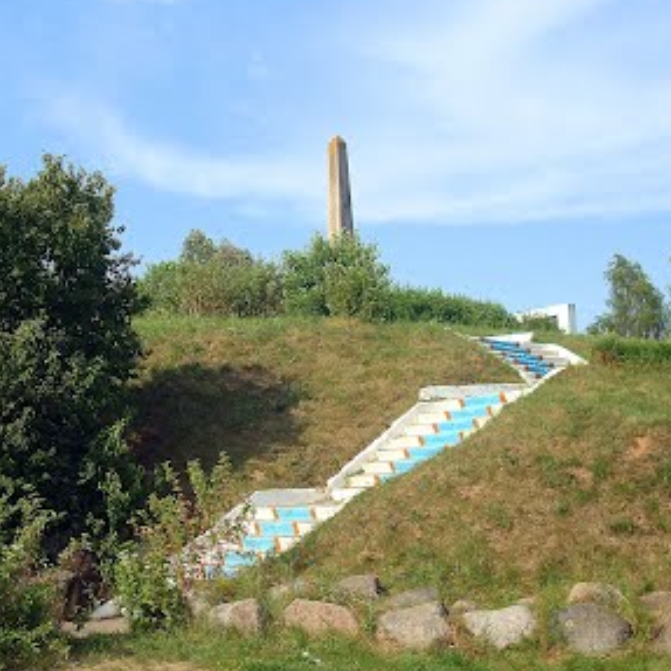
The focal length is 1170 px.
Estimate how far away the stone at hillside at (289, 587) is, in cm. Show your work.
Opposite edges: (267, 596), (311, 584)
Actual span: about 40.7 cm
Apparent span = sqrt((311 - 267)^2 + (596 - 584)^2) = 46 px
Distance = focal length * actual span / apparent span = 1170 * 40.7 / 46 = 1035.2 cm
